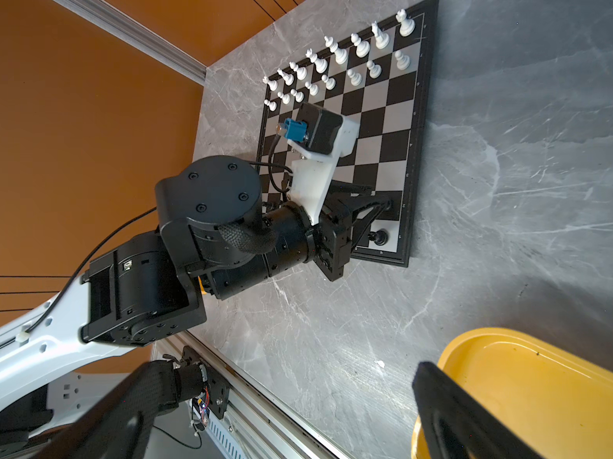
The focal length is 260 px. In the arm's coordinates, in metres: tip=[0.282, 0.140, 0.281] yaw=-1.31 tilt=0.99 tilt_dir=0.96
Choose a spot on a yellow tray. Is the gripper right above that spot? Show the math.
Yellow tray: pixel (588, 418)
Going straight down, the gripper lands at: (455, 317)
Gap right in the image ≈ 0.085 m
Gap up in the image ≈ -0.067 m
Image right, in the arm's axes = (cos(yaw), sin(yaw)) = (cos(-1.31), sin(-1.31)) = (0.258, -0.966)
Image up, in the arm's axes = (-sin(yaw), cos(yaw)) = (0.966, 0.258)
Move = gap right · image right + gap up · image up = 0.085 · (0.258, -0.966) + (-0.067) · (0.966, 0.258) = (-0.043, -0.099) m
New position = tip + move = (0.282, 0.140) + (-0.043, -0.099) = (0.239, 0.041) m
Distance to move = √((-0.043)² + (-0.099)²) = 0.108 m
Lined up (within 0.02 m)? 0.108 ≥ 0.02, so no
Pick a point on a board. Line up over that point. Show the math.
Board: pixel (386, 102)
Going straight down, the gripper lands at: (455, 317)
Gap right in the image ≈ -0.042 m
Gap up in the image ≈ 0.257 m
Image right, in the arm's axes = (cos(yaw), sin(yaw)) = (cos(-1.31), sin(-1.31)) = (0.258, -0.966)
Image up, in the arm's axes = (-sin(yaw), cos(yaw)) = (0.966, 0.258)
Move = gap right · image right + gap up · image up = -0.042 · (0.258, -0.966) + 0.257 · (0.966, 0.258) = (0.237, 0.107) m
New position = tip + move = (0.282, 0.140) + (0.237, 0.107) = (0.519, 0.247) m
Distance to move = √(0.237² + 0.107²) = 0.260 m
Already lined up (within 0.02 m)? 0.260 ≥ 0.02, so no
